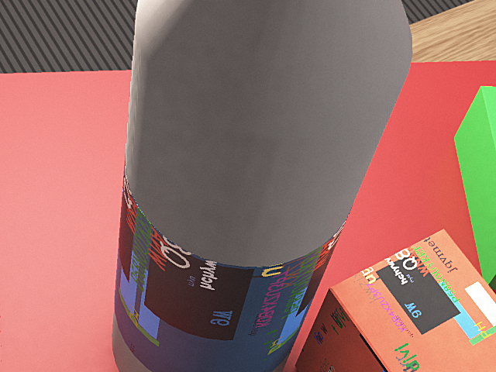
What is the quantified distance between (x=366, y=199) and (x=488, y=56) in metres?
0.790

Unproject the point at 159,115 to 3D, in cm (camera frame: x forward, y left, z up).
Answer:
(32.0, 2.7, 2.2)

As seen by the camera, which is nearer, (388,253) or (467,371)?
(467,371)

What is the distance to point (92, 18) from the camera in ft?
7.909

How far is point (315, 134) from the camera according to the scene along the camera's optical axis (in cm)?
30.3

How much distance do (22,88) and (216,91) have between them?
1.030 ft

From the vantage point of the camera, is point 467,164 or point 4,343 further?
point 467,164

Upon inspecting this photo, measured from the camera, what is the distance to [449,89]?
24.89 inches

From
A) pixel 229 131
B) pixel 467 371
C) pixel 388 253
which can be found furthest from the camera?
pixel 388 253

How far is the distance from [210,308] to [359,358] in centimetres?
8.8

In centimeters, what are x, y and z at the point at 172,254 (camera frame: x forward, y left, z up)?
(37.3, 2.7, -2.5)

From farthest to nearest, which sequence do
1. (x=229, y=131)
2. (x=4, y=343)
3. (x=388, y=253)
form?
(x=388, y=253)
(x=4, y=343)
(x=229, y=131)

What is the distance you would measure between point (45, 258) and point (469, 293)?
8.45 inches

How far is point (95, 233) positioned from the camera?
1.779 ft

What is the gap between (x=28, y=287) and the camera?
52.0 cm

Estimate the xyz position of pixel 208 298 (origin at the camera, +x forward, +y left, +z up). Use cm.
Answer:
(38.8, 1.5, -4.2)

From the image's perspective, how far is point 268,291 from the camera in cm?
38.5

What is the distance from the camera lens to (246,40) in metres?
0.289

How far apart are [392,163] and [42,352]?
0.740 feet

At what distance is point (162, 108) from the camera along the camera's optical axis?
316 mm

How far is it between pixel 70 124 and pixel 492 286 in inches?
9.74

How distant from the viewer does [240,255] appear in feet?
1.178

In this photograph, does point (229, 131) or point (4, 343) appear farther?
point (4, 343)
